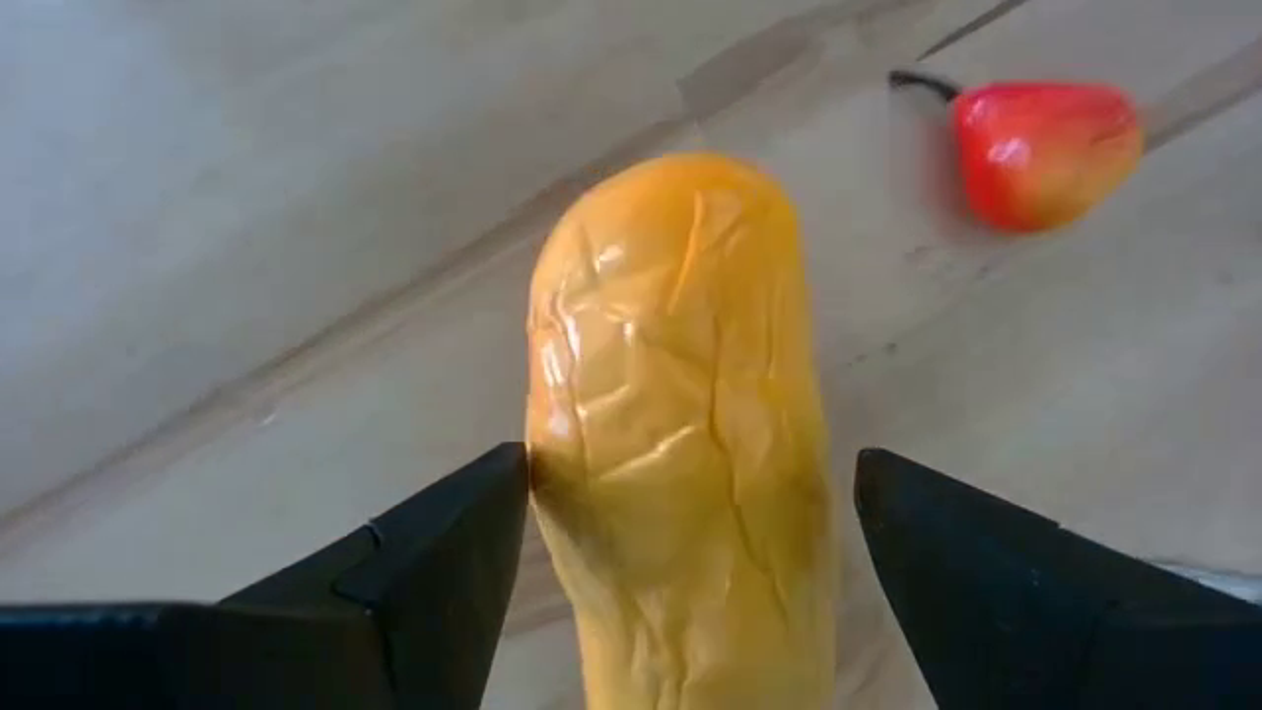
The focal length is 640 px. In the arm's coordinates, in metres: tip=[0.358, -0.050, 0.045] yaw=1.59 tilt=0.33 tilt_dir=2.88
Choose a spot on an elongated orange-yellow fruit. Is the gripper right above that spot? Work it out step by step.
Elongated orange-yellow fruit: at (679, 426)
Going straight down, the gripper lands at: (695, 472)
Error right in the picture: about -0.005 m
Error up in the picture: about 0.010 m
Picture right, in the arm's axes = (cos(yaw), sin(yaw)) = (cos(1.59), sin(1.59)) = (-0.019, 1.000)
Picture up, in the arm's axes = (-sin(yaw), cos(yaw)) = (-1.000, -0.019)
Move = error right * picture right + error up * picture up = -0.005 * (-0.019, 1.000) + 0.010 * (-1.000, -0.019) = (-0.010, -0.005) m
Target = tip + move = (0.358, -0.050) + (-0.010, -0.005) = (0.348, -0.055) m
Distance to move = sqrt((-0.010)^2 + (-0.005)^2) = 0.011 m
Lined up (within 0.02 m)? 0.011 < 0.02, so yes
